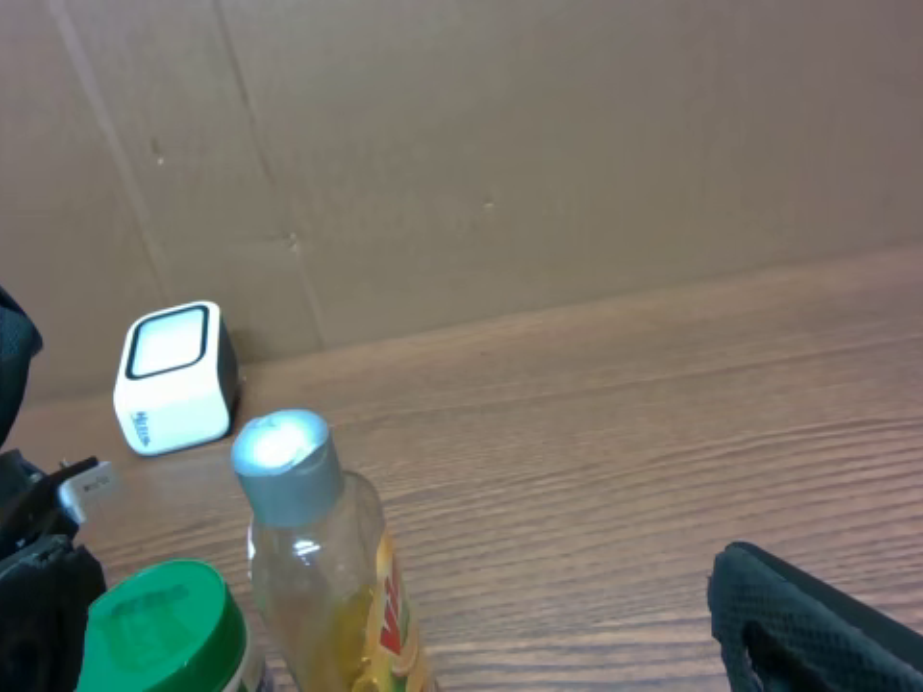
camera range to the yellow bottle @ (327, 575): 0.19 metres
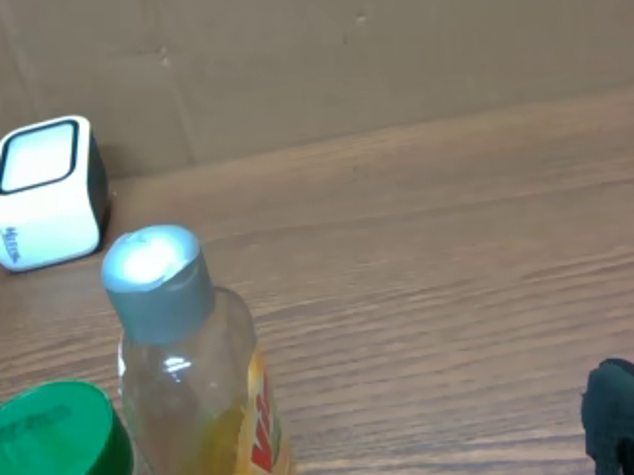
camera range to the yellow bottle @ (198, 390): 0.19 metres
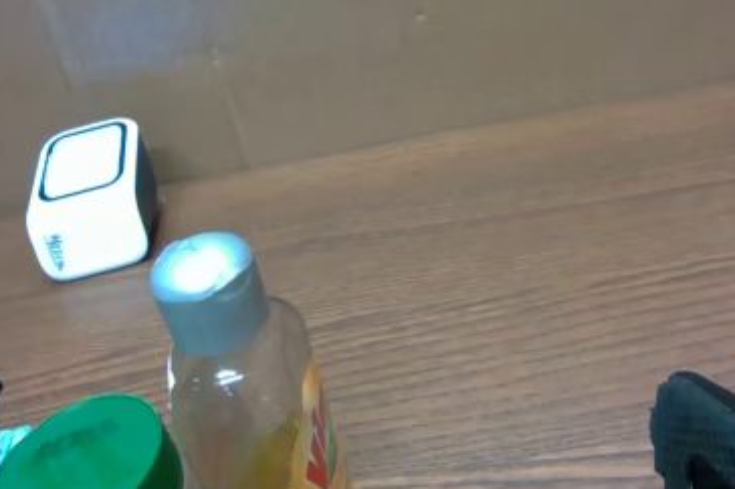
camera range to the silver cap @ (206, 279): 0.18 metres
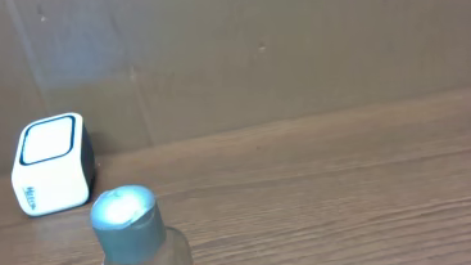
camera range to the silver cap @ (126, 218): 0.18 metres
